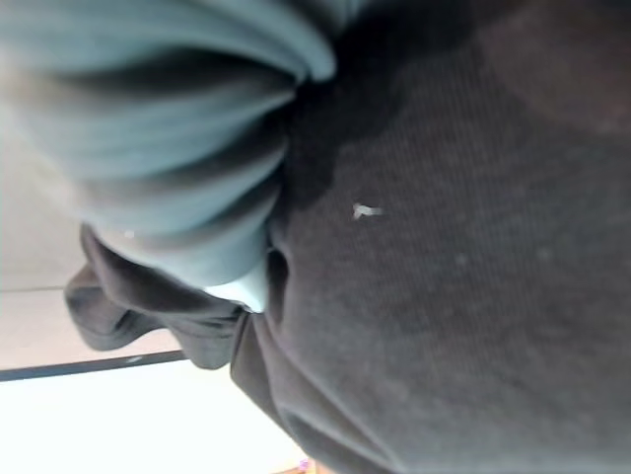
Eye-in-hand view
Prompt: Please compute the straight-line distance between the surface at (107, 197) and the surface at (322, 326). Roughly is fine.
Response: I'd say 57 mm.

Prompt: Depth estimate for the surface at (107, 197), please. Roughly is fine.
Response: 62 mm or so.

Prompt: The surface at (302, 119) — depth? Roughly is fine.
Response: I'd say 67 mm.

